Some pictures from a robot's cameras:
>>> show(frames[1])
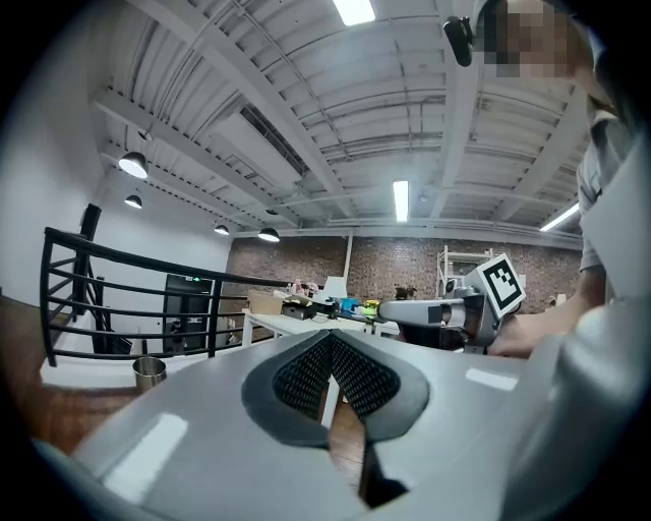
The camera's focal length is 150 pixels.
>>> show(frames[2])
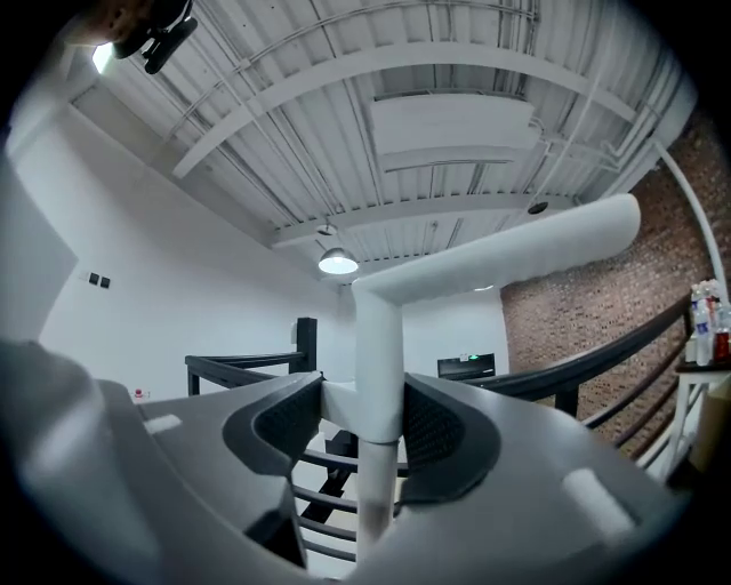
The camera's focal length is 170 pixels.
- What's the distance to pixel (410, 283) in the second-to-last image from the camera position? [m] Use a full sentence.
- Pixel (410, 283) in the second-to-last image appears at a camera distance of 3.20m.
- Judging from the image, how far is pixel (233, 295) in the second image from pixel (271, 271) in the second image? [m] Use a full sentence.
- Pixel (233, 295) in the second image and pixel (271, 271) in the second image sit about 0.92m from each other.
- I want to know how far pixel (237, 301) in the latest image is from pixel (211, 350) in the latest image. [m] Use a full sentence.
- As the crow flies, pixel (237, 301) in the latest image to pixel (211, 350) in the latest image is 0.77m.
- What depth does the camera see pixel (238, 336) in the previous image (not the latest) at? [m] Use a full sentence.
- Pixel (238, 336) in the previous image (not the latest) sits 4.90m from the camera.
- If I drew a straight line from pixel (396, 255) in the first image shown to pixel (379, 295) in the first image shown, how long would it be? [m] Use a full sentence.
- The estimated distance from pixel (379, 295) in the first image shown to pixel (396, 255) in the first image shown is 1.03m.
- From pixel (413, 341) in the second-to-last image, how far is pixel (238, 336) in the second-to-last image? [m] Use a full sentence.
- The vector from pixel (413, 341) in the second-to-last image to pixel (238, 336) in the second-to-last image has a length of 6.51m.
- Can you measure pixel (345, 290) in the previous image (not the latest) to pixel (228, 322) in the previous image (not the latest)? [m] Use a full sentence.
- distance from pixel (345, 290) in the previous image (not the latest) to pixel (228, 322) in the previous image (not the latest) is roughly 6.51m
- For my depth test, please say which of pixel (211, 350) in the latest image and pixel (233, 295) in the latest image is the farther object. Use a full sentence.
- Of the pair pixel (211, 350) in the latest image and pixel (233, 295) in the latest image, the one farther out is pixel (233, 295) in the latest image.
